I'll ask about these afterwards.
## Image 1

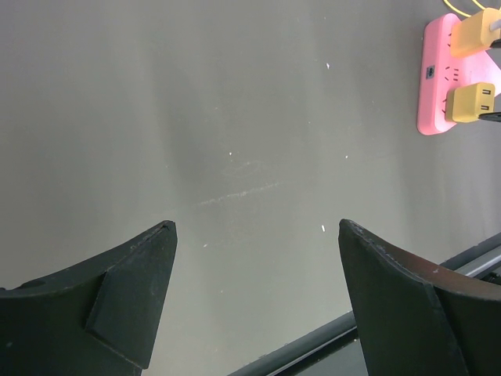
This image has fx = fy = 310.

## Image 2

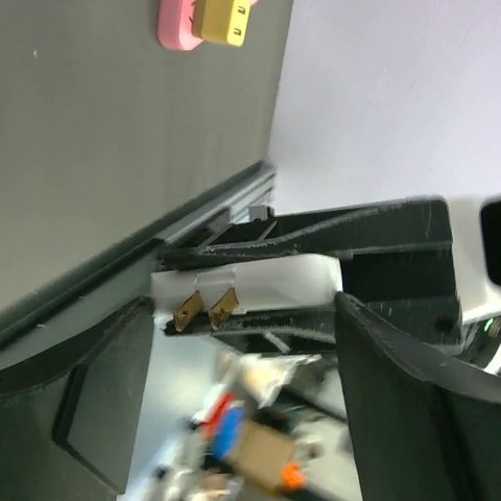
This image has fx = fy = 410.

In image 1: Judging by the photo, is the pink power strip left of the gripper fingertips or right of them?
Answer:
right
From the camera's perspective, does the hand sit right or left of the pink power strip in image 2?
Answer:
right
